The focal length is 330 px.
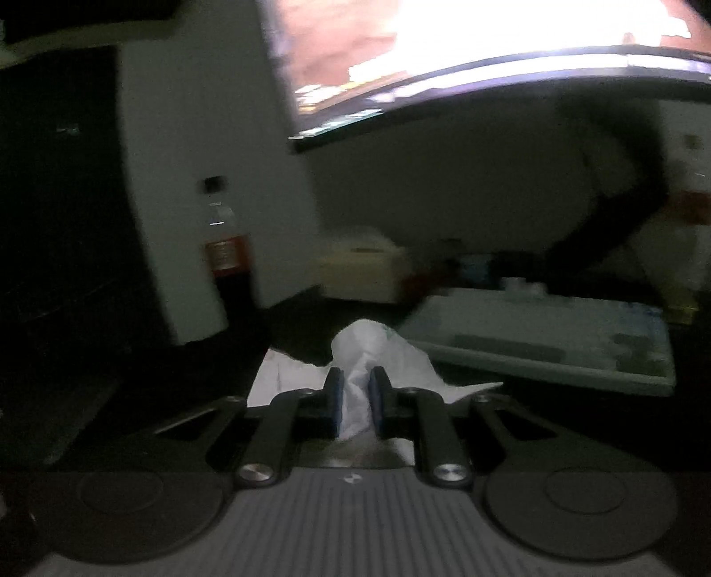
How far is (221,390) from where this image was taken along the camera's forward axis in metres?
0.345

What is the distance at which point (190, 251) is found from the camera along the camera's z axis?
1.086 meters

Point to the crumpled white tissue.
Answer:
(378, 350)

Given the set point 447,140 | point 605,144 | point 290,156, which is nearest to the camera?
point 605,144

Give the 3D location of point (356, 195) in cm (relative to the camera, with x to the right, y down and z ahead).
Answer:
(0.9, -21.3, 69.5)

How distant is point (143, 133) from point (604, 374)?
53.41 inches

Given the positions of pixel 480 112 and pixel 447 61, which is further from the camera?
pixel 480 112

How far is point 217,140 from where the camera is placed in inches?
35.19

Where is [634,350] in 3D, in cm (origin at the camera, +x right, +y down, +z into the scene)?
(26.4, 5.2, 22.4)

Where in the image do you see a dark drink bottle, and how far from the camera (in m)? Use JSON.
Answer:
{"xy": [226, 262], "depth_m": 0.388}

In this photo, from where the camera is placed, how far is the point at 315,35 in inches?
12.17

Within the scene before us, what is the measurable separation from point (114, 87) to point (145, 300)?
0.850 meters

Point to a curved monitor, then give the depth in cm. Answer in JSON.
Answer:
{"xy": [444, 58], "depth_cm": 24.7}

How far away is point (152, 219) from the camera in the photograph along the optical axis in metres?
0.998

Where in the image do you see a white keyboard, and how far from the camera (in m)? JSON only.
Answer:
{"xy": [546, 337], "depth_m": 0.288}

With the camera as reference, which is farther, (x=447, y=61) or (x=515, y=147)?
(x=515, y=147)

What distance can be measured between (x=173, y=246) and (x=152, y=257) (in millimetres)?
86

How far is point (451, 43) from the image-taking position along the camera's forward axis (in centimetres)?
23.5

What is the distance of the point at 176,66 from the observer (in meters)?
0.921

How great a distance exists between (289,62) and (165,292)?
978 mm

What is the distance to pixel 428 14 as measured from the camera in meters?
0.231
